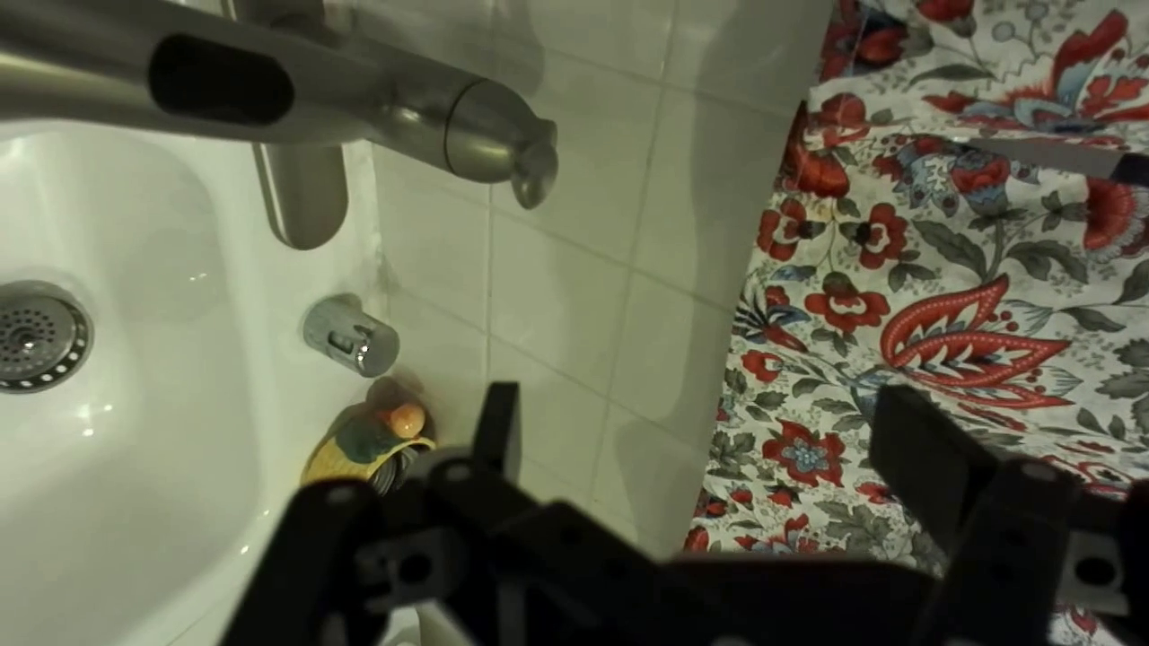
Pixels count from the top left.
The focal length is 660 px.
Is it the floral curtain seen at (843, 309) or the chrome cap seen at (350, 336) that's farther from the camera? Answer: The chrome cap
